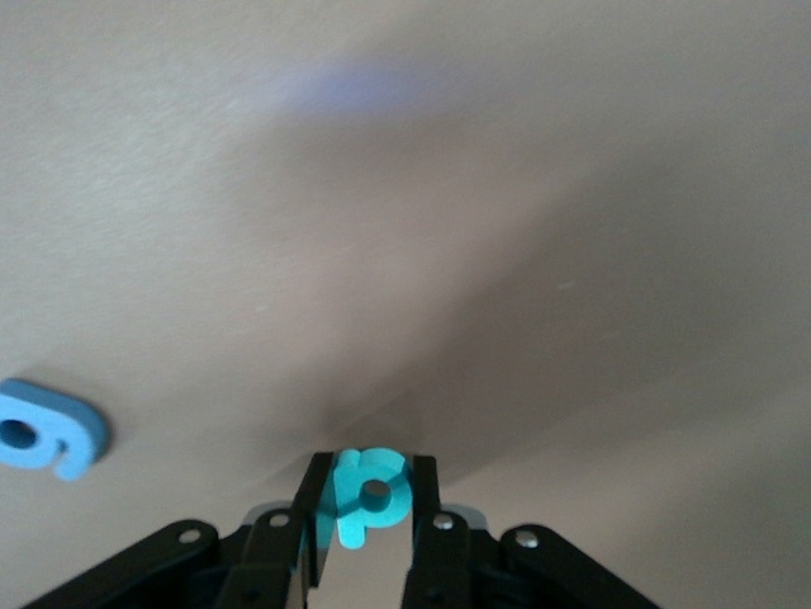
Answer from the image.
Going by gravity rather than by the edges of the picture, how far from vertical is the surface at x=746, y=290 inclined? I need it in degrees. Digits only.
90

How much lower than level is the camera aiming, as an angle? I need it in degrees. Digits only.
71

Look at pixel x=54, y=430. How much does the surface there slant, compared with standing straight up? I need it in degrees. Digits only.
88

